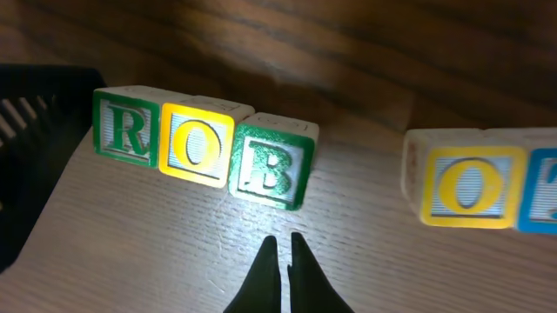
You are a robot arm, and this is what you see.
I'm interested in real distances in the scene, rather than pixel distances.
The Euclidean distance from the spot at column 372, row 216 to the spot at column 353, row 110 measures 0.051 m.
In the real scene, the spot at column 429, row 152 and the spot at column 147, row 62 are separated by 0.127 m, point to point.
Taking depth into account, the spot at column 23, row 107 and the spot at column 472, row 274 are 0.205 m apart.
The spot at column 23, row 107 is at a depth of 0.104 m.
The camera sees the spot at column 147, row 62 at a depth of 0.134 m.
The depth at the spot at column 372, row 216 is 0.135 m.
